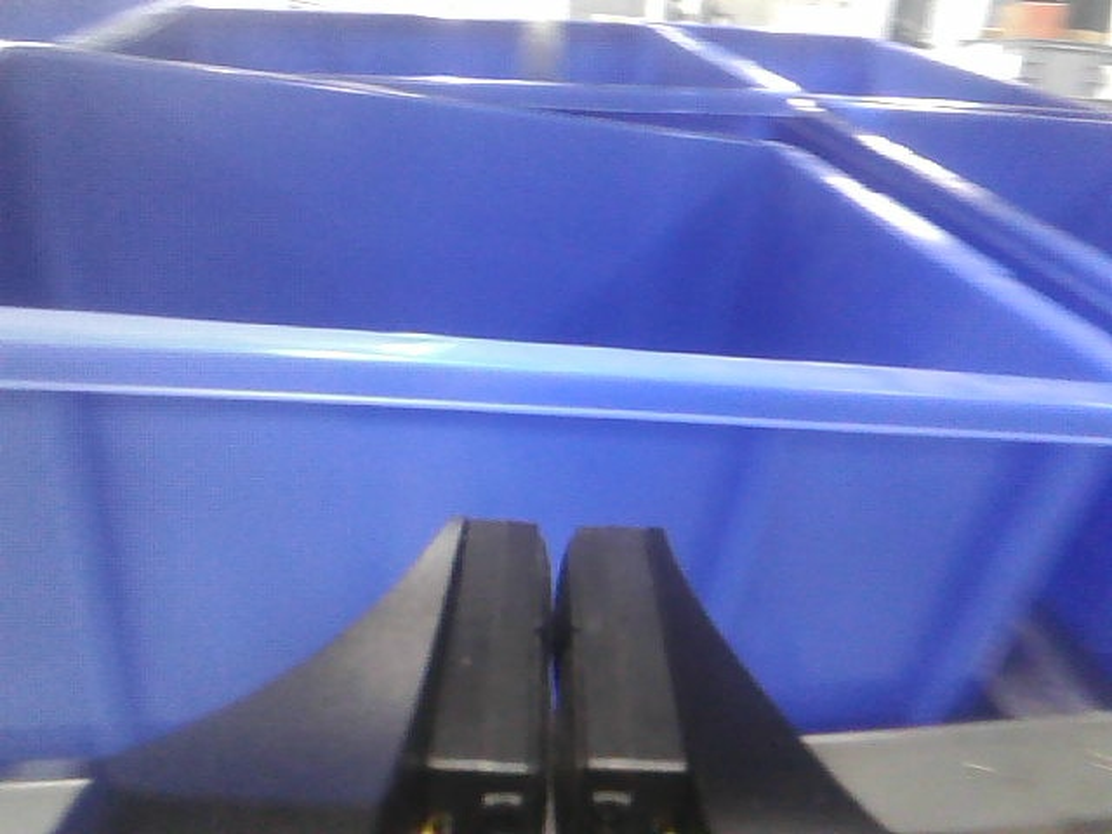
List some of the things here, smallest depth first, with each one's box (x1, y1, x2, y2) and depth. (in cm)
blue plastic bin: [0, 47, 1112, 761], 22.6 cm
blue plastic bin: [92, 5, 744, 87], 80.3 cm
blue plastic bin: [685, 26, 1082, 109], 105.1 cm

